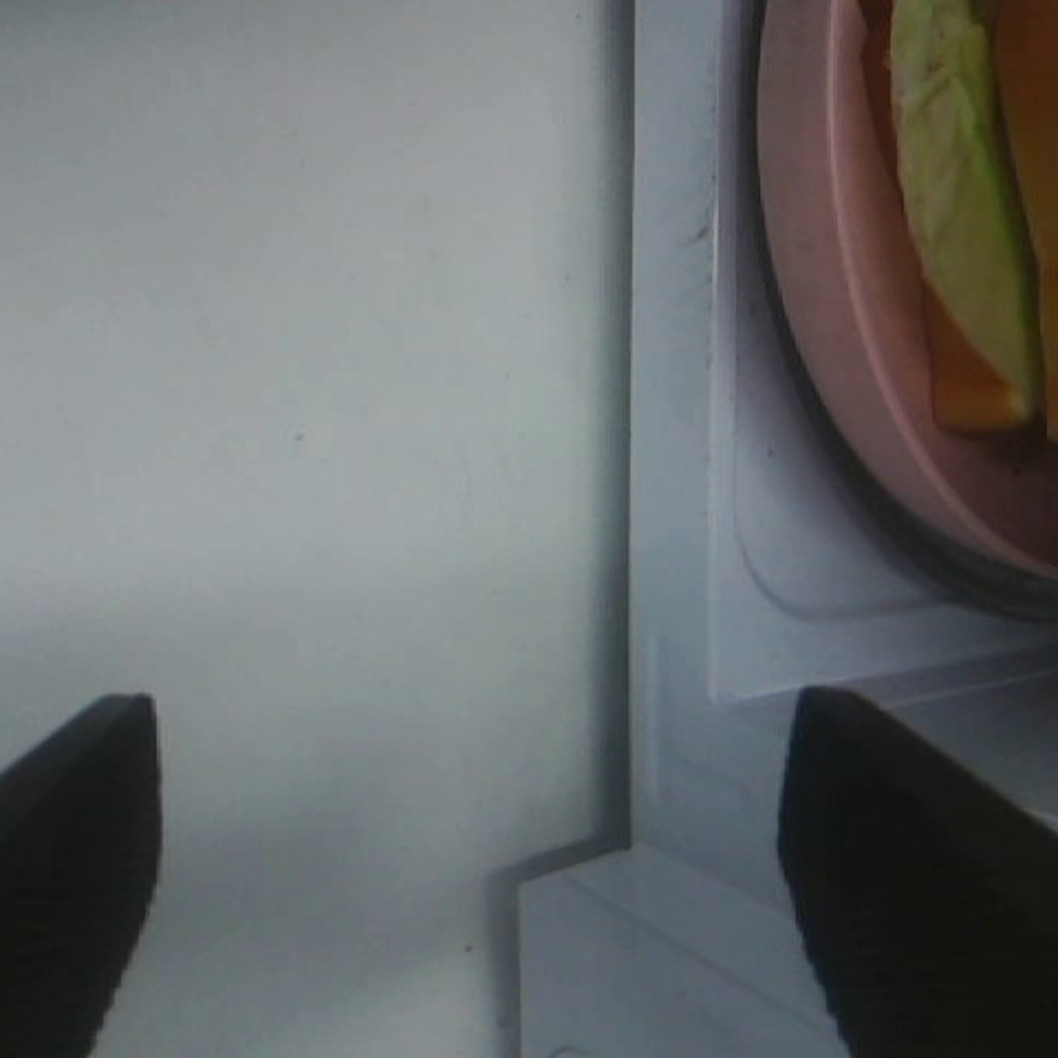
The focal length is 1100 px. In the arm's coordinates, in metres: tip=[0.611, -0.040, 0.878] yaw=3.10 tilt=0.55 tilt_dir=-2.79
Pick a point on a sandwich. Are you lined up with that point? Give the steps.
Sandwich: pixel (1037, 199)
Spot straight below the gripper: (158, 545)
Error right in the picture: about 0.169 m
Error up in the picture: about 0.073 m
Picture right, in the arm's axes = (cos(yaw), sin(yaw)) = (cos(3.10), sin(3.10)) = (-0.999, 0.042)
Picture up, in the arm's axes = (-sin(yaw), cos(yaw)) = (-0.042, -0.999)
Move = error right * picture right + error up * picture up = 0.169 * (-0.999, 0.042) + 0.073 * (-0.042, -0.999) = (-0.172, -0.066) m
Target = tip + move = (0.611, -0.040) + (-0.172, -0.066) = (0.439, -0.106) m
Length of the move = sqrt((-0.172)^2 + (-0.066)^2) = 0.184 m
Lined up (within 0.02 m)? 0.184 >= 0.02, so no
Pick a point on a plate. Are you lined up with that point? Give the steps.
Plate: pixel (827, 331)
Spot straight below the gripper: (158, 545)
Error right in the picture: about 0.117 m
Error up in the picture: about 0.046 m
Picture right, in the arm's axes = (cos(yaw), sin(yaw)) = (cos(3.10), sin(3.10)) = (-0.999, 0.042)
Picture up, in the arm's axes = (-sin(yaw), cos(yaw)) = (-0.042, -0.999)
Move = error right * picture right + error up * picture up = 0.117 * (-0.999, 0.042) + 0.046 * (-0.042, -0.999) = (-0.119, -0.041) m
Target = tip + move = (0.611, -0.040) + (-0.119, -0.041) = (0.492, -0.081) m
Length of the move = sqrt((-0.119)^2 + (-0.041)^2) = 0.126 m
Lined up (within 0.02 m)? 0.126 >= 0.02, so no
